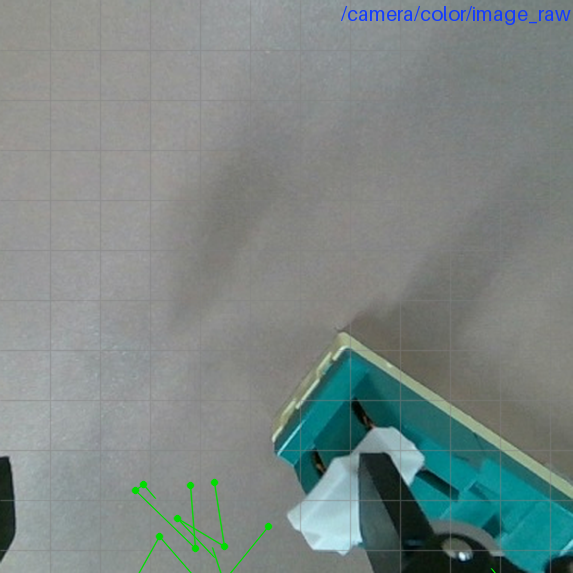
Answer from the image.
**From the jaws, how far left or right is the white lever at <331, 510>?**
Right 4.1 centimetres.

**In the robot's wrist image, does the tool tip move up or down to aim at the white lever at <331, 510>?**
Down.

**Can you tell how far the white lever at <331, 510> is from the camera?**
16.4 centimetres.

